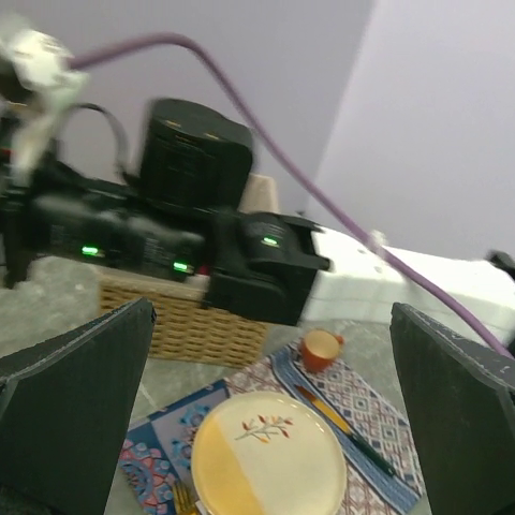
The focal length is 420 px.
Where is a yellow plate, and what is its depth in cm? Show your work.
Position in the image: (266, 456)
Edge pixels: (193, 453), (341, 453)
Span in the image = 341 - 193 = 148 px
True span ~ 20.4 cm
Depth = focal length * true span / span in the image = 420 * 20.4 / 148 = 57.9 cm
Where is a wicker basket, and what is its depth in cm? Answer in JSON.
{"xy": [190, 333], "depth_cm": 62.4}
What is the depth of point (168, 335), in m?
0.624
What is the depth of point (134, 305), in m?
0.135
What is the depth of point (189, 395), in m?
0.603
